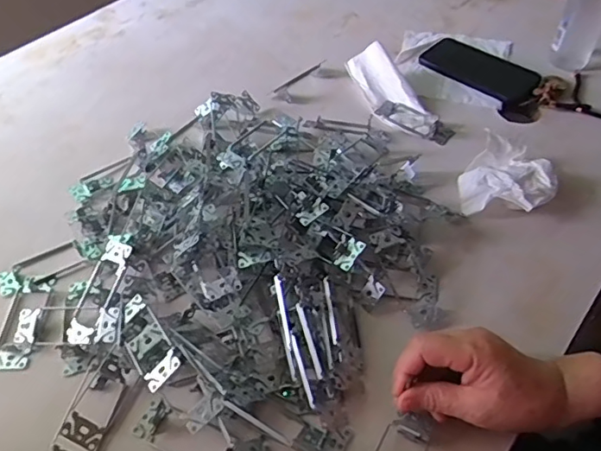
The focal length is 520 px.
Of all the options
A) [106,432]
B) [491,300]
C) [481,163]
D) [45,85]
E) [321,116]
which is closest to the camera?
[106,432]

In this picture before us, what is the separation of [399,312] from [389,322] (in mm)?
14

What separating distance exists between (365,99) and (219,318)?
0.380m

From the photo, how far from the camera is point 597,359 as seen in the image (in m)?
0.413

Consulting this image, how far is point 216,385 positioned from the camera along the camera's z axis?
0.439m

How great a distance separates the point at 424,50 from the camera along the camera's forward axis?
760 millimetres

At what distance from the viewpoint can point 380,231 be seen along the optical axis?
53.7cm

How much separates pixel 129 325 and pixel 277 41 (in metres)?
0.541

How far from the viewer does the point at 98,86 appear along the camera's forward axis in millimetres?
768

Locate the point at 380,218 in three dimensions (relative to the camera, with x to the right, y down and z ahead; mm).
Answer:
(83, -8, 543)

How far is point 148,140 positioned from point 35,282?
231 mm

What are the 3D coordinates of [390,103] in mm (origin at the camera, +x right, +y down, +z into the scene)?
(119, -162, 691)

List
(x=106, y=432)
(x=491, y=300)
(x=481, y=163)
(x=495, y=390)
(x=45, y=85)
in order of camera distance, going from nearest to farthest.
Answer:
(x=495, y=390) < (x=106, y=432) < (x=491, y=300) < (x=481, y=163) < (x=45, y=85)

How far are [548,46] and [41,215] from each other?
697 mm

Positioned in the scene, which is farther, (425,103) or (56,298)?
(425,103)

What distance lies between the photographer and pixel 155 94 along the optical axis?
75.5cm

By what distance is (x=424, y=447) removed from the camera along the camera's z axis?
0.424m

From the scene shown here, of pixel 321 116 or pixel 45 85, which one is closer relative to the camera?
pixel 321 116

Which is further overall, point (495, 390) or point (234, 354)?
point (234, 354)

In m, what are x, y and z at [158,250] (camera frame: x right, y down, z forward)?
(-0.151, 0.026, 0.554)

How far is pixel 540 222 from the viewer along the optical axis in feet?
1.857

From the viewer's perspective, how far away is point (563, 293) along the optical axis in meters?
0.518

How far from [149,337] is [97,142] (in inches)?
13.14
